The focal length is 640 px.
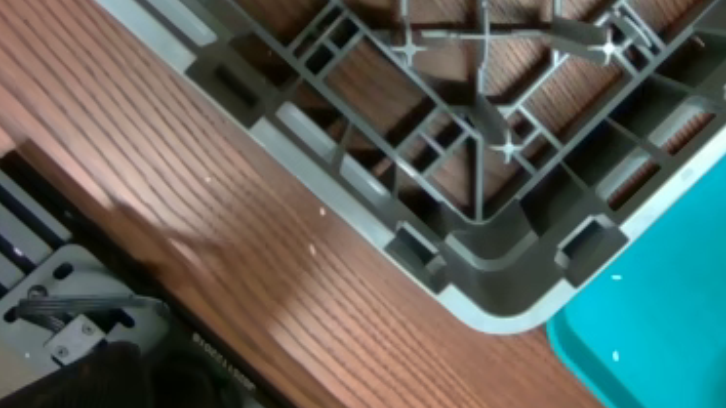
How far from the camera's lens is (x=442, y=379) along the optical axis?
0.384m

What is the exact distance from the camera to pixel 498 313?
25.5 cm

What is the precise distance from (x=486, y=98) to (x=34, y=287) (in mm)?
243

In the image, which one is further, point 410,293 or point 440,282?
point 410,293

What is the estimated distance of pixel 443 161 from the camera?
31.8 cm

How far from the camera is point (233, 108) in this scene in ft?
0.758

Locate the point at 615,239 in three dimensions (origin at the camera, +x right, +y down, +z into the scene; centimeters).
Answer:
(9.9, 1.4, 23.9)

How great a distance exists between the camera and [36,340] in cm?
35.0

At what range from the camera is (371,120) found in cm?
32.1

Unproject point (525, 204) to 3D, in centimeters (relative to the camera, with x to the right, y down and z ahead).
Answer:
(8.4, 0.0, 31.8)

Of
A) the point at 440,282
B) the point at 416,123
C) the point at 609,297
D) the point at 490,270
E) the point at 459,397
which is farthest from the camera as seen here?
the point at 459,397

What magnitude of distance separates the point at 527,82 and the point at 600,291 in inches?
5.22

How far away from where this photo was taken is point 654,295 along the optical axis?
0.356 m

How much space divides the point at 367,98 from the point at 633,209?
142 mm

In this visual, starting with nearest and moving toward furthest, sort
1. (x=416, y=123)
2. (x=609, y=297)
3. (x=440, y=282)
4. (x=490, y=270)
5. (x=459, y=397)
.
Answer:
(x=440, y=282)
(x=490, y=270)
(x=416, y=123)
(x=609, y=297)
(x=459, y=397)

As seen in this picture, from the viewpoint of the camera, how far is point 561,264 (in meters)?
0.250

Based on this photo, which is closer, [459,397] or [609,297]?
[609,297]

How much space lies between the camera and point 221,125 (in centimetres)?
33.7

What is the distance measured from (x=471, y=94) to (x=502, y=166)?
0.134ft

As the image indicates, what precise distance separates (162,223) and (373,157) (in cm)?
12.0

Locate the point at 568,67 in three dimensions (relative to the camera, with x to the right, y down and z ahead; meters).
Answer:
(0.104, -0.069, 0.306)

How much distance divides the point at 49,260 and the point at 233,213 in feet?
0.288

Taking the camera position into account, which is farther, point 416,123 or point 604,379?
point 604,379
